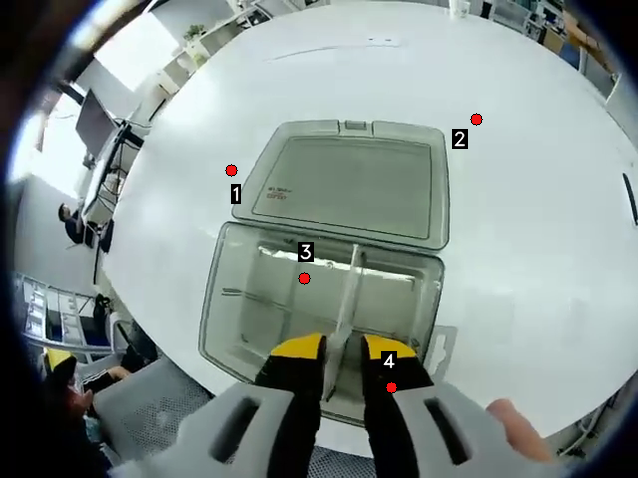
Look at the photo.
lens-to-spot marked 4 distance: 6 cm
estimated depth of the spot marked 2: 17 cm
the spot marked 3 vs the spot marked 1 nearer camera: the spot marked 3
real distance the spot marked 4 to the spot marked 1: 27 cm
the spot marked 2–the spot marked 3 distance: 26 cm
